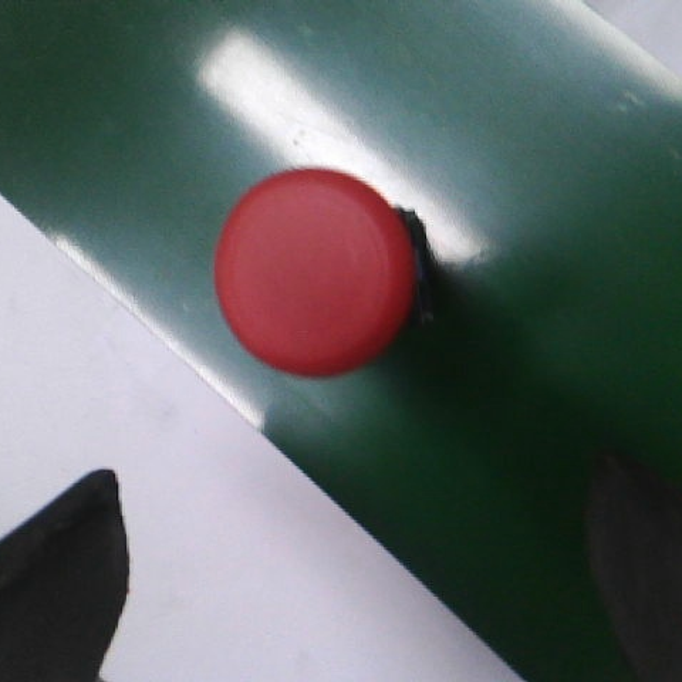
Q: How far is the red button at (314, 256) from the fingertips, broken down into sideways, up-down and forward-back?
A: Left by 8 mm, up by 44 mm and forward by 3 mm.
